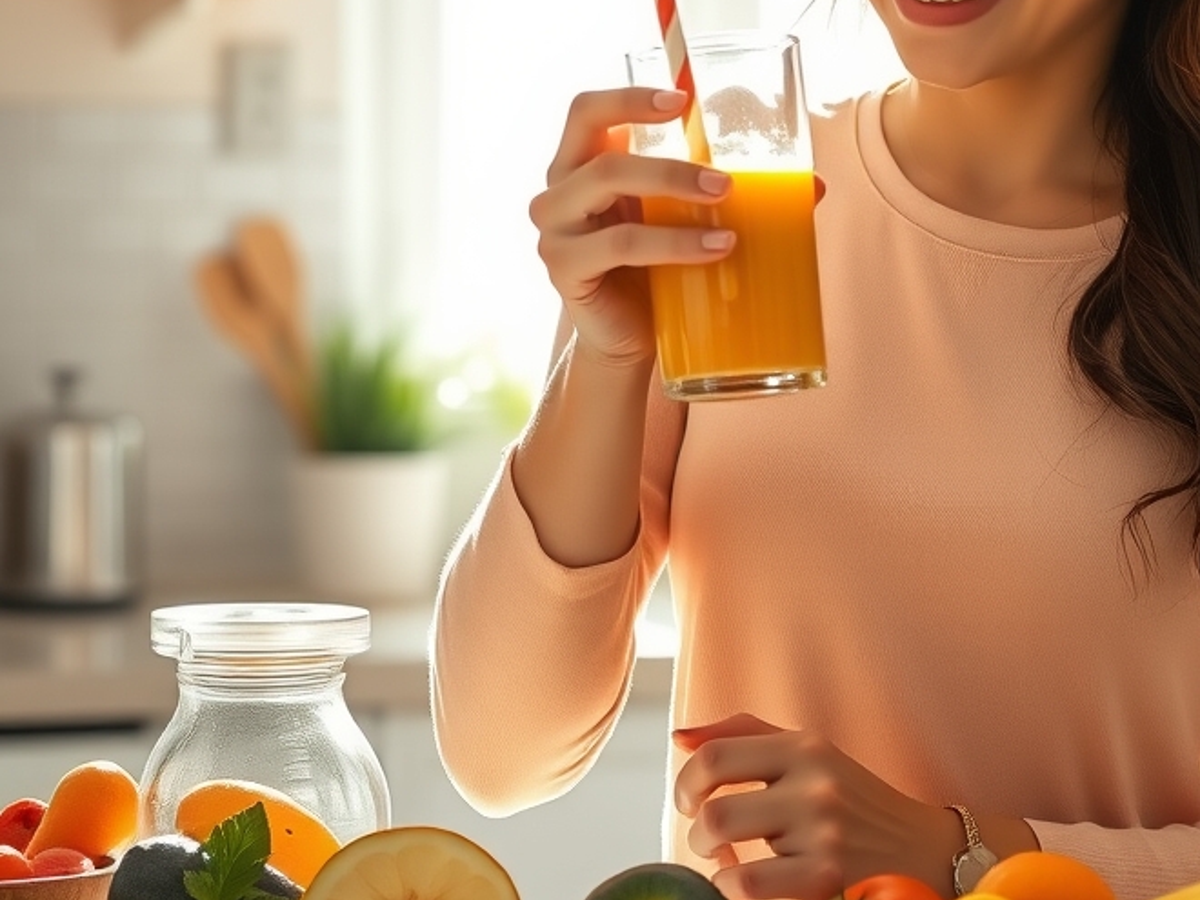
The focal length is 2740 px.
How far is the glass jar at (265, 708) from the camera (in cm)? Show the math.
Endpoints: (139, 784), (387, 784)
True size ≈ 12.8 cm
Size in pixels = 387 - 139 = 248 px
Distance from the camera = focal length * true size / size in pixels = 2740 * 12.8 / 248 = 141.4 cm
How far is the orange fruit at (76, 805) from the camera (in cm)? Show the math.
Endpoints: (35, 831), (137, 831)
True size ≈ 5.3 cm
Size in pixels = 137 - 35 = 102 px
Distance from the camera = focal length * true size / size in pixels = 2740 * 5.3 / 102 = 142.4 cm
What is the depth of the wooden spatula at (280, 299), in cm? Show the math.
Endpoints: (257, 217), (302, 404)
True size ≈ 23.7 cm
Size in pixels = sqrt((302 - 257)^2 + (404 - 217)^2) = 192 px
Distance from the camera = focal length * true size / size in pixels = 2740 * 23.7 / 192 = 338.2 cm
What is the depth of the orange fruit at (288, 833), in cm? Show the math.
Endpoints: (186, 794), (330, 857)
True size ≈ 8.0 cm
Size in pixels = sqrt((330 - 186)^2 + (857 - 794)^2) = 157 px
Distance from the camera = focal length * true size / size in pixels = 2740 * 8.0 / 157 = 139.6 cm
